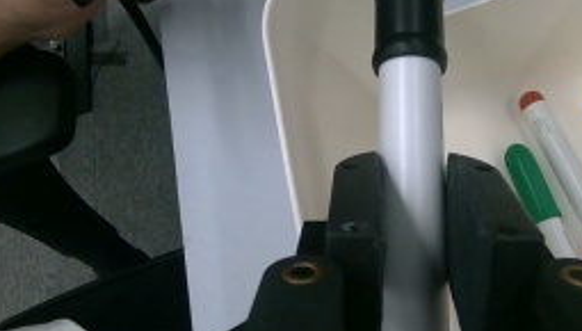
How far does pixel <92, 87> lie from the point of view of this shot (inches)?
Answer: 54 in
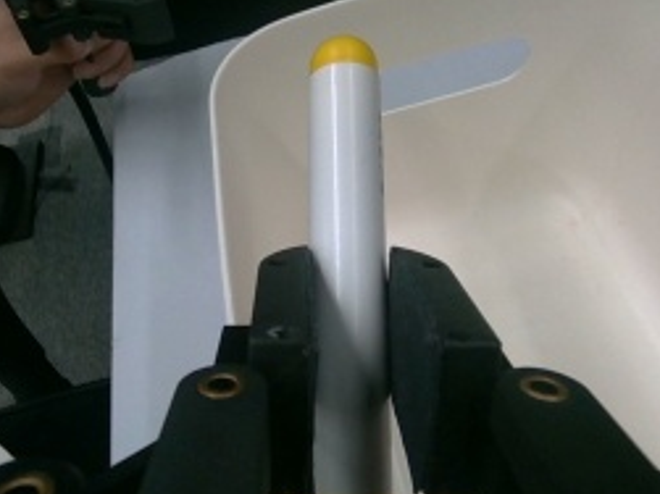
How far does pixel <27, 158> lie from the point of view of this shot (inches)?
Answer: 56 in
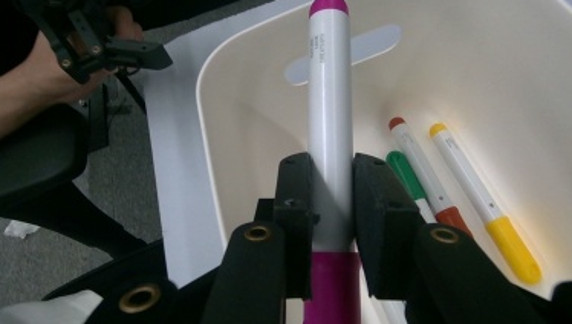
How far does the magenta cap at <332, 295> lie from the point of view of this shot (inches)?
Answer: 3 in
